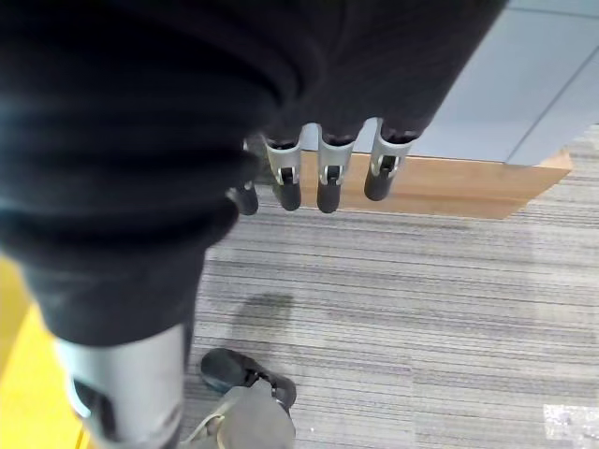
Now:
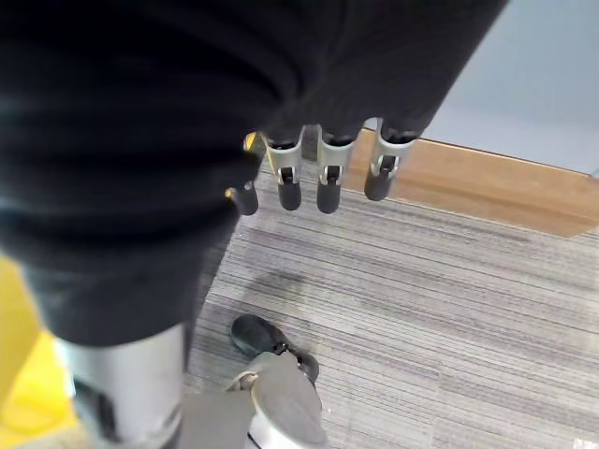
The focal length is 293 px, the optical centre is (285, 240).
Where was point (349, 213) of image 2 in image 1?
[304, 229]
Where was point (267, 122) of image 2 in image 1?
on the gripper
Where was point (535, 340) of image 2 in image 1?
[490, 318]
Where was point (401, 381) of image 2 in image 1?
[377, 383]
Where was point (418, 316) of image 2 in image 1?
[382, 317]
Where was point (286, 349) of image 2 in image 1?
[259, 377]
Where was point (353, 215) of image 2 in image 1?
[308, 230]
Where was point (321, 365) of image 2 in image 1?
[298, 385]
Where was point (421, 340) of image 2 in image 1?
[389, 340]
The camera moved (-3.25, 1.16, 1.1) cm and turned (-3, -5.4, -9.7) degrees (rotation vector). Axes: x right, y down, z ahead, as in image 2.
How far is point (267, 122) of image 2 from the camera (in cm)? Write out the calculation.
Same point in image 1: it moves with the camera, so can't triangulate
Depth by eye ≈ 7.1 cm
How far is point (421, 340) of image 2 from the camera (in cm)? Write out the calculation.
Same point in image 1: (389, 340)
Lens distortion: small
With the camera's turn undone = (389, 340) rotated by (3, 5.4, 9.7) degrees = (401, 345)
Shift in x = 401 − 421 = -20 px
Pixels from centre = 401 − 285 = 116 px
Depth = (focal length × move right − pixels from centre × move ahead) / shift = (293 × (-3.25) − 116 × 1.1) / (-20) = (-952.25 − 127.6) / (-20) = -1079.85 / (-20) = 54.0 cm
